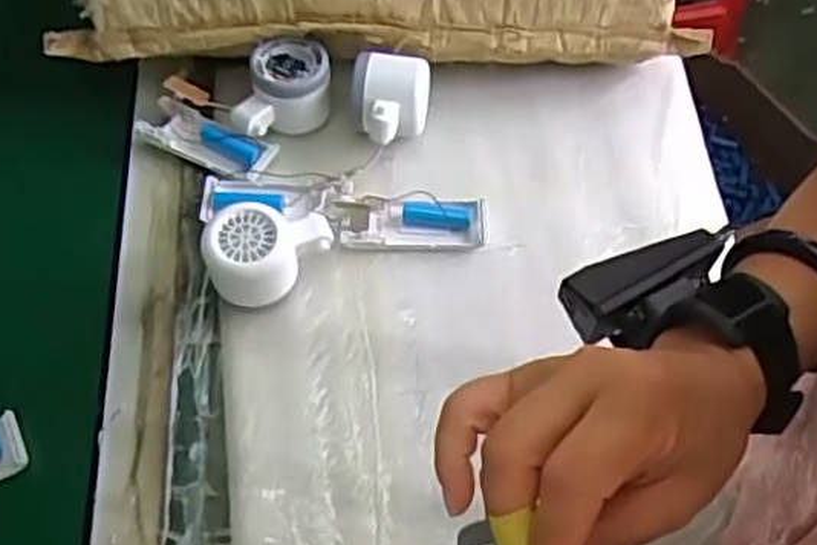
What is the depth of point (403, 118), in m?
0.615
